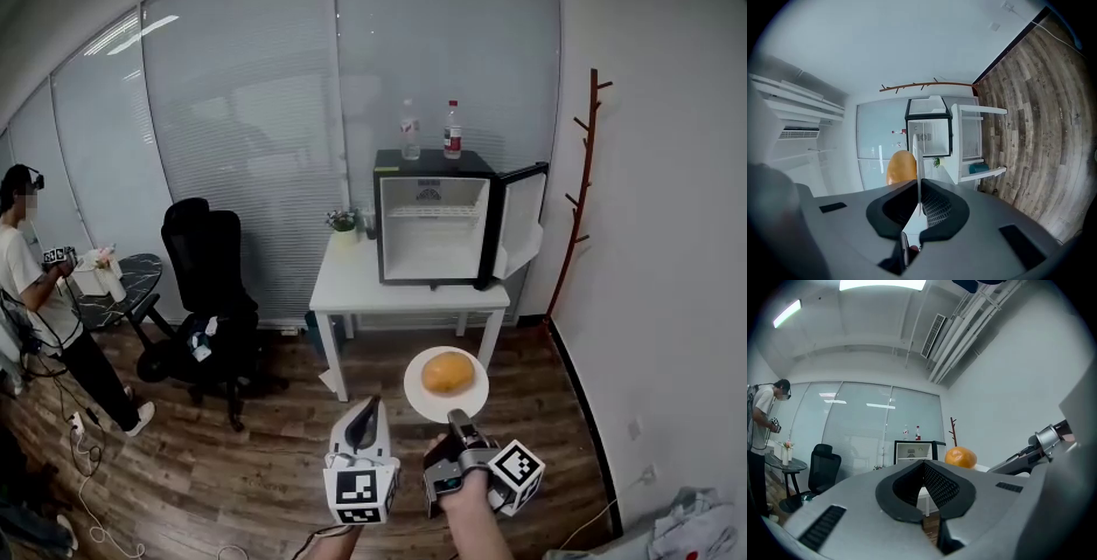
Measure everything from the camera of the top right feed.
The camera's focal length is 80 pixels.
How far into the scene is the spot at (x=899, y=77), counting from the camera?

I'd say 1.10m.

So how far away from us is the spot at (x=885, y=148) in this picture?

The camera is 1.36m from the spot at (x=885, y=148).

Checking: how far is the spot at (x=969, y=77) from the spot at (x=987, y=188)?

Around 1.90m.

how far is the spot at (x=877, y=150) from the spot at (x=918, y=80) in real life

I'd say 1.41m.

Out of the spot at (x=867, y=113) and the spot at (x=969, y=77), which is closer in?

The spot at (x=969, y=77) is closer.

